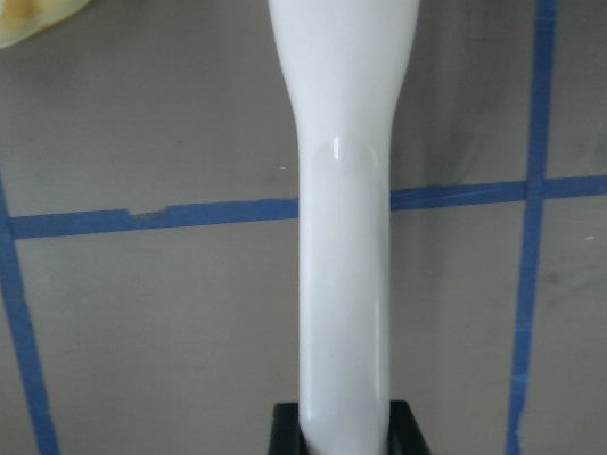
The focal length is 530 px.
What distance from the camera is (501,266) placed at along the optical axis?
0.264 metres

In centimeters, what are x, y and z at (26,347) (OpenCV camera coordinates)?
(-12.9, 5.6, 24.4)

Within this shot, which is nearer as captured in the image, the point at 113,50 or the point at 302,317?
the point at 302,317

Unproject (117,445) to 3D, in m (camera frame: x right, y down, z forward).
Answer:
(-0.094, 0.110, 0.264)

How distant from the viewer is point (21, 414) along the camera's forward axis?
25.3 cm

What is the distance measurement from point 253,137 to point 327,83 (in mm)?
119

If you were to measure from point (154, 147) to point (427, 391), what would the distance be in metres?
0.186

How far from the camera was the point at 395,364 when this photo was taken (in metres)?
0.271

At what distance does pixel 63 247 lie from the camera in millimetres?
233

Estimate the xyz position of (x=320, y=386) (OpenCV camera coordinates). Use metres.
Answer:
(0.004, 0.036, 0.119)

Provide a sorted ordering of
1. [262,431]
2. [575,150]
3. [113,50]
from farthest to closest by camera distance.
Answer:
[262,431]
[575,150]
[113,50]

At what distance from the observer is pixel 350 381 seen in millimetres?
118

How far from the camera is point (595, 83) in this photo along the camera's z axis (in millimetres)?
244

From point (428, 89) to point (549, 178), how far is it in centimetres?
7.6

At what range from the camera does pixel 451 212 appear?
252 mm

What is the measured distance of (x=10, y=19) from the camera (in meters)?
0.190

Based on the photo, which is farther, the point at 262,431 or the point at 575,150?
the point at 262,431

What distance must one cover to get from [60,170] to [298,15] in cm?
15.1

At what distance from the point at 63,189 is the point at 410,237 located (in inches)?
6.23

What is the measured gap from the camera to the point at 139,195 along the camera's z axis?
23.2 centimetres

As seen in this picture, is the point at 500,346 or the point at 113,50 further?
the point at 500,346

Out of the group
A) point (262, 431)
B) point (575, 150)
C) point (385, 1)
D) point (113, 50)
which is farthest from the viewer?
point (262, 431)

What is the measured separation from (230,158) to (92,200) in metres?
0.062
